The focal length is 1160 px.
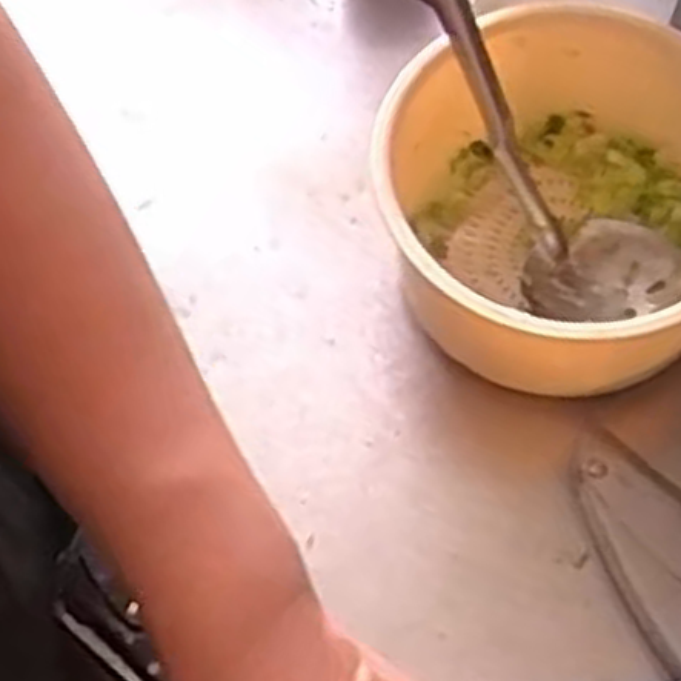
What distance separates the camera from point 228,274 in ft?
1.563

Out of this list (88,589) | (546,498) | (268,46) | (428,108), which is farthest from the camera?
(268,46)

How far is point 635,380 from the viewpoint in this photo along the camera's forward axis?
0.426m

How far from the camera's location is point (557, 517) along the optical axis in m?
0.422

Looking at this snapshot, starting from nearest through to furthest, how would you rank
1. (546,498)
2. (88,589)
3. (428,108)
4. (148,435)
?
(148,435)
(88,589)
(546,498)
(428,108)

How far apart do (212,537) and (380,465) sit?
14.8cm

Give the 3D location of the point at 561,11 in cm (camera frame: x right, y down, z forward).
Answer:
(8.6, -12.8, 44.0)

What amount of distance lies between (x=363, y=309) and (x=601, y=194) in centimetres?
11.2

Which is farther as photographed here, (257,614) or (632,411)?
(632,411)

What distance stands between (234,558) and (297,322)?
178 mm

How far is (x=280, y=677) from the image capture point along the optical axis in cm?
30.1

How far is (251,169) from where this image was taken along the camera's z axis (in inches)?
19.76

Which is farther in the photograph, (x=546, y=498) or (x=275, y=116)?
(x=275, y=116)

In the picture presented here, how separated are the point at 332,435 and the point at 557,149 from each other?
0.519ft

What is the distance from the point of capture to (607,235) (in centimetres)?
45.8

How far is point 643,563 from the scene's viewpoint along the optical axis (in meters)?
0.400

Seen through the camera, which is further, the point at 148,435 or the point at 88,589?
the point at 88,589

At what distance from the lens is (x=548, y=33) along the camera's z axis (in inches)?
17.83

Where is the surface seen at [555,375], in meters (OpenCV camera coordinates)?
(0.078, 0.013, 0.418)

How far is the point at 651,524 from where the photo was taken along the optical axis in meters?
0.403

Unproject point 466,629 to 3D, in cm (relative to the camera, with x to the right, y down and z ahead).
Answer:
(4.4, 10.0, 41.1)

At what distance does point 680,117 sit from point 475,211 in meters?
0.091

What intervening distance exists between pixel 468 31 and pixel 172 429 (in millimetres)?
209
